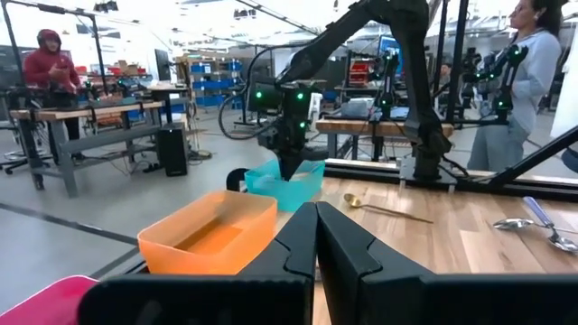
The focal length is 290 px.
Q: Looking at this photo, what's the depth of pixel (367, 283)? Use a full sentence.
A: Looking through the camera, pixel (367, 283) is about 5.7 cm away.
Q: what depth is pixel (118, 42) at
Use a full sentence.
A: Measured from the camera, pixel (118, 42) is 460.6 cm away.
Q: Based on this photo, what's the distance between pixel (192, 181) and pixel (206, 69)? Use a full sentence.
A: The actual distance between pixel (192, 181) and pixel (206, 69) is close to 282.5 cm.
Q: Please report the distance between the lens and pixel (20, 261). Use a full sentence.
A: The distance from the camera to pixel (20, 261) is 191.5 cm.
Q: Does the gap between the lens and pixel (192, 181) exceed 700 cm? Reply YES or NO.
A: NO
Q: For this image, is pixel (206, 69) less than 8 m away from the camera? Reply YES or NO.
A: YES
